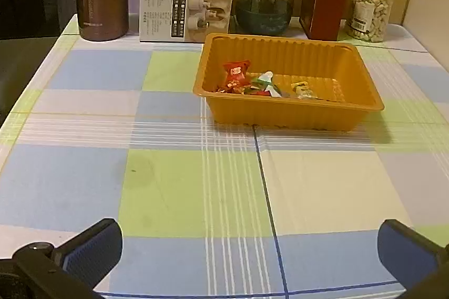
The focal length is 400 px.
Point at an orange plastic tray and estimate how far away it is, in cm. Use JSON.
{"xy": [345, 105], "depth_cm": 54.1}
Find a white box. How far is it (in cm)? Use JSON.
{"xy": [185, 10], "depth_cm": 74.9}
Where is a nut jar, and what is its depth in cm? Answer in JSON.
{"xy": [373, 9], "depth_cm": 83.7}
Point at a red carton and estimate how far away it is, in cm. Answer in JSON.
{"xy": [324, 5], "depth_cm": 80.4}
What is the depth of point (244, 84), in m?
0.652
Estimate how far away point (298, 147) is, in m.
0.559
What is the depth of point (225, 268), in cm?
38.8
